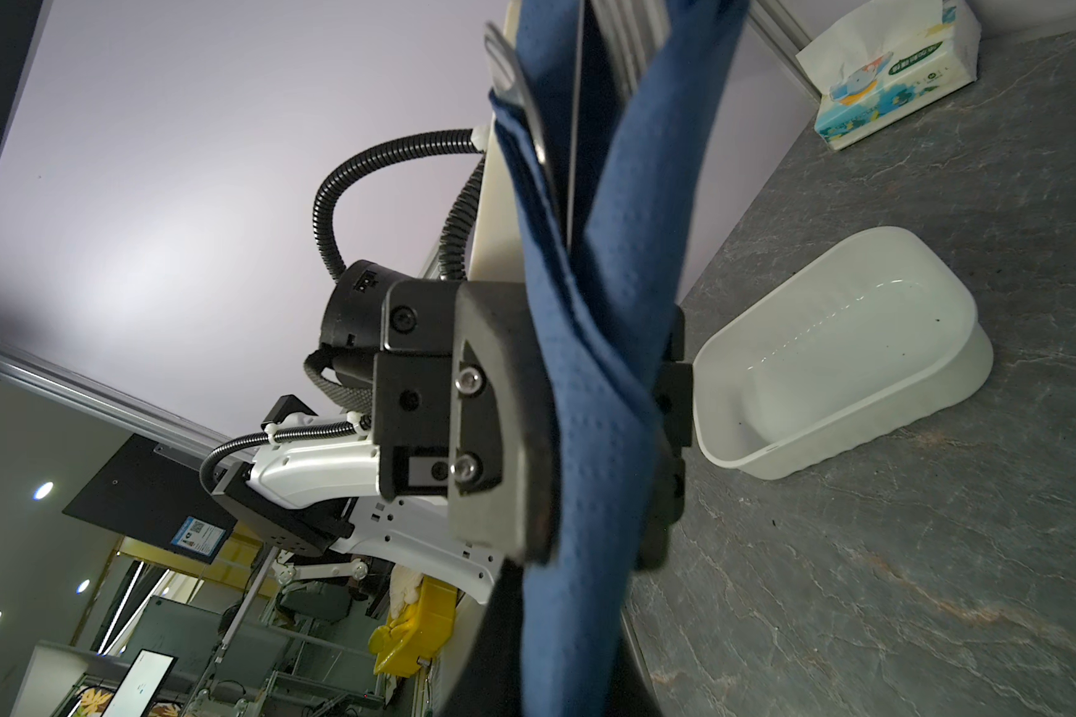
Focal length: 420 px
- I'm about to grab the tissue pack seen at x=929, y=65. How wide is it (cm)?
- 7.2 cm
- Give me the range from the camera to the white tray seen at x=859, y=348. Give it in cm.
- 40.8 cm
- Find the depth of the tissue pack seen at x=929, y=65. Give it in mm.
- 438 mm
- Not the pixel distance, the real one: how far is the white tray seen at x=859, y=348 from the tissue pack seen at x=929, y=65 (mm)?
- 297 mm
